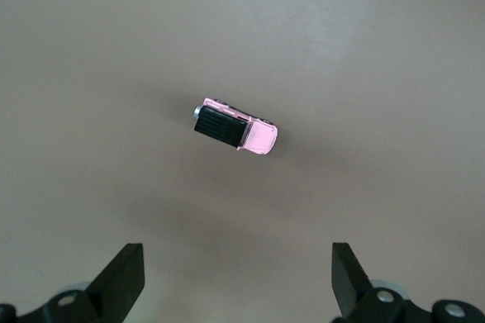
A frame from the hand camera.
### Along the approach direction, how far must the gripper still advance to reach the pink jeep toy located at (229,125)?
12 inches

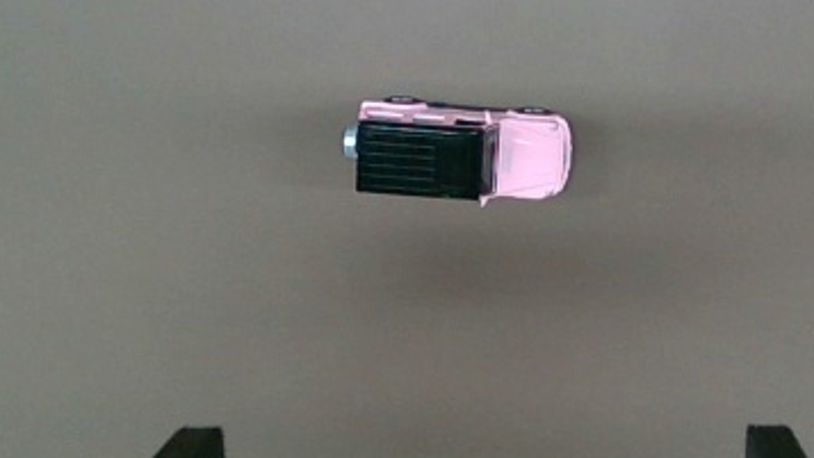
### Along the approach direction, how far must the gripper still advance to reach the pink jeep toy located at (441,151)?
13 inches

